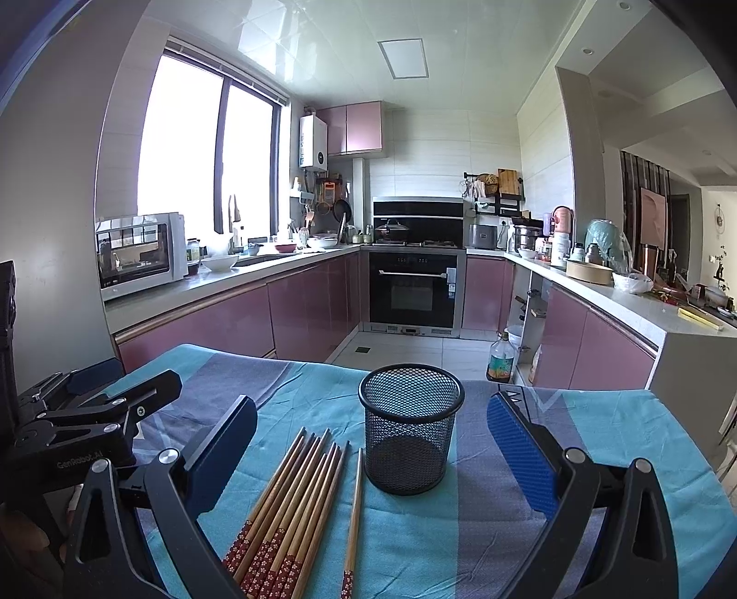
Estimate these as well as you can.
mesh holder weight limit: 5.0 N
Estimate the true distance between the cloth at <414, 543> and pixel <482, 97>. I need it in meters. Roughly is fine. About 2.8 m.
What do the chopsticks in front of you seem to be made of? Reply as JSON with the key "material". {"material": "wood"}
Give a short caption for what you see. Chopsticks and a black holder in a kitchen
Which is further off, the table at <488, 507> or the cloth at <414, 543>? The table sits farther back.
Not the pixel distance, the real one: how far is the table at <488, 507> from pixel <418, 188>? I need it in meters. Roughly is fine. I'd say 2.7 m.
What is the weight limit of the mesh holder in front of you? The mesh holder's weight limit is 5.0 N.
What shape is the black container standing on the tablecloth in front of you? It is a cylinder with an open top.
Of the two, pixel <279, 480> and pixel <418, 188>, which one is farther back? Pixel <418, 188> is more distant.
